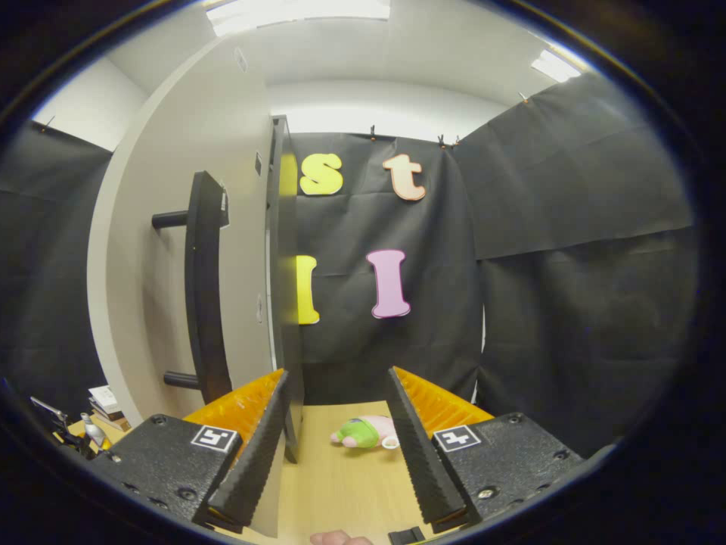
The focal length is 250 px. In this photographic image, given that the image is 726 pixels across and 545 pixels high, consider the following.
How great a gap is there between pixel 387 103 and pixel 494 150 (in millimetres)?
776

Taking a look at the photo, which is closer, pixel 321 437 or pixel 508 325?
pixel 321 437

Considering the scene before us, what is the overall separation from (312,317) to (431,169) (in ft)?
3.057

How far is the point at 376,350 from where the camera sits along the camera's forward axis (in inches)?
36.97

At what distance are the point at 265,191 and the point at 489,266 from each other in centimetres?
90.1

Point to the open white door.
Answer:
(175, 265)

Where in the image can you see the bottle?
(93, 431)

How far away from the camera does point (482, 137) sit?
2.713 ft

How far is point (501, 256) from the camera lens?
85.6cm

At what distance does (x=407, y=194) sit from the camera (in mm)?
1015

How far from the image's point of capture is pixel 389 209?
39.47 inches

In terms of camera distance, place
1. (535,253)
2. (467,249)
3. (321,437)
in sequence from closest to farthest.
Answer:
(321,437)
(535,253)
(467,249)

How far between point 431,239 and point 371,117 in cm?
84.5

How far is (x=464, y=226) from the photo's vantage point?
1010 millimetres

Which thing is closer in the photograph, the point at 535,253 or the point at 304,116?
the point at 535,253

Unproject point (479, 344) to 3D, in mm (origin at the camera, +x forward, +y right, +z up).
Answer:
(968, 538, -362)

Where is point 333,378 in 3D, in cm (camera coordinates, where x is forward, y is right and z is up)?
(91.0, -11.1, -49.4)

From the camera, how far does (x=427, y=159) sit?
1051 millimetres

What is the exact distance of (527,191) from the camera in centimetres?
68.5
